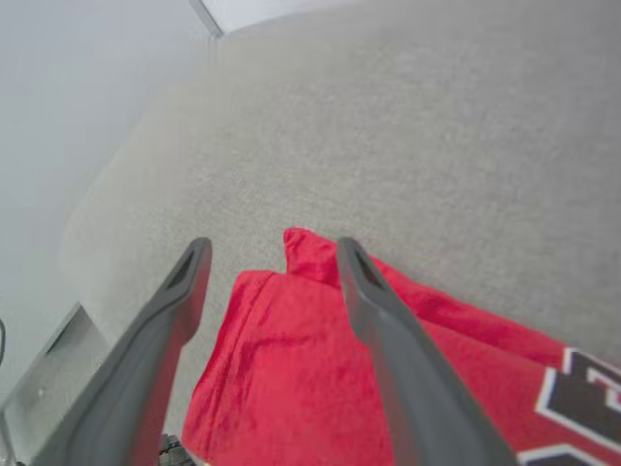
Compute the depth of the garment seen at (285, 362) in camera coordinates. 16 centimetres
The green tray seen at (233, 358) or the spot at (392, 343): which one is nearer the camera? not visible
